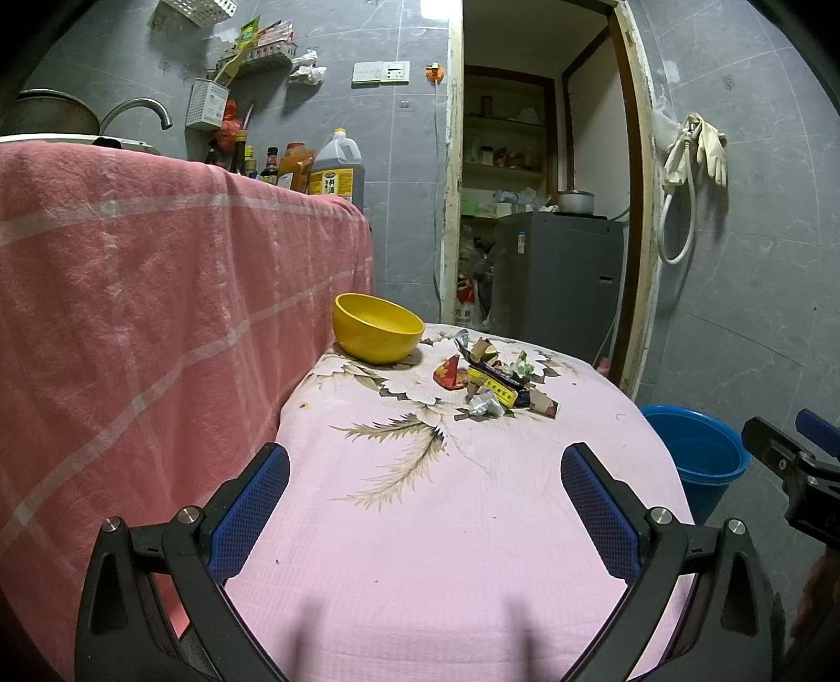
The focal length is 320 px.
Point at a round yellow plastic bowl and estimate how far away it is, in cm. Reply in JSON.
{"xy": [377, 336], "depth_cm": 41.1}
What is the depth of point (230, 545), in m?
0.062
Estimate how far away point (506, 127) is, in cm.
177.3
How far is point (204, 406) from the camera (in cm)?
19.2
